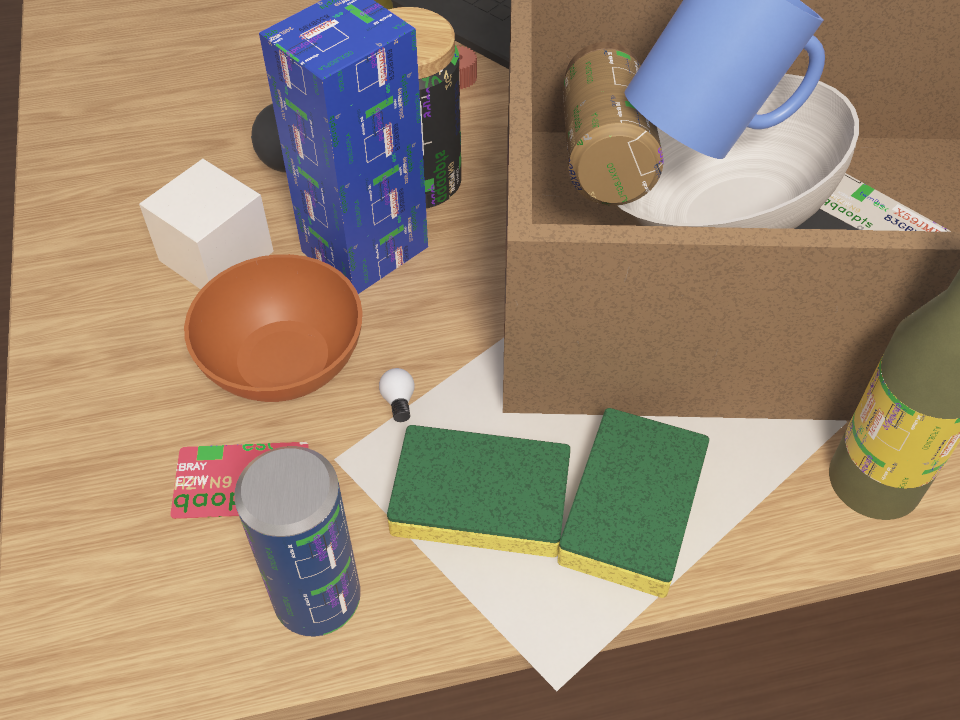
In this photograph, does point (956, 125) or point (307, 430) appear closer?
point (307, 430)

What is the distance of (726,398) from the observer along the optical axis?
70.9cm

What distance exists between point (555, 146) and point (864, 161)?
255 mm

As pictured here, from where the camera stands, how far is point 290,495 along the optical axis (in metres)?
0.538

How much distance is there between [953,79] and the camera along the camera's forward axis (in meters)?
0.846

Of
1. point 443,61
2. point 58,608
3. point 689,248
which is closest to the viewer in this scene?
point 689,248

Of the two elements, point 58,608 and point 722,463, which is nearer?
point 58,608

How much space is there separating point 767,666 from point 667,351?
31.31 inches

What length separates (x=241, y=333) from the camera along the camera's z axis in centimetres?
76.3

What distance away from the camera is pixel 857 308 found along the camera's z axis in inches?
24.90

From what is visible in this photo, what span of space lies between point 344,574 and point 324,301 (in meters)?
0.239

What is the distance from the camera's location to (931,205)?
847 mm

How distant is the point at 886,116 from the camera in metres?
0.877

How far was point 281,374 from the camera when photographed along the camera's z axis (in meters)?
0.745

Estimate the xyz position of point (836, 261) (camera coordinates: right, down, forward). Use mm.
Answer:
(201, -56, 601)

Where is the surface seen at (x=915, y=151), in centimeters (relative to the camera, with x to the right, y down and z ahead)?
(36.2, -17.3, 88.5)

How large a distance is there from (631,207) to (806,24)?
18.2 centimetres

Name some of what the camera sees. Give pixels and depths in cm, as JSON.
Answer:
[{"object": "mug", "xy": [725, 69], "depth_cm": 64.6}, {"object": "cube", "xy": [206, 223], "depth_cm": 75.4}]
